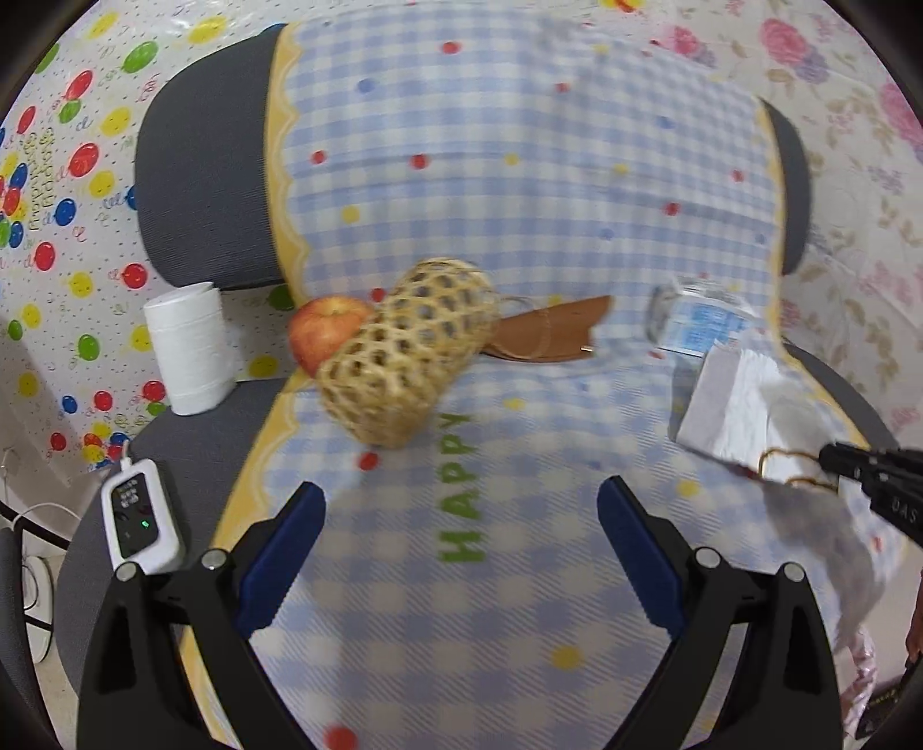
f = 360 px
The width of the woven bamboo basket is 70 millimetres.
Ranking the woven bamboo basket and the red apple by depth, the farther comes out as the red apple.
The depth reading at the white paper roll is 228 millimetres.
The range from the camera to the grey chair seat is 216 millimetres.
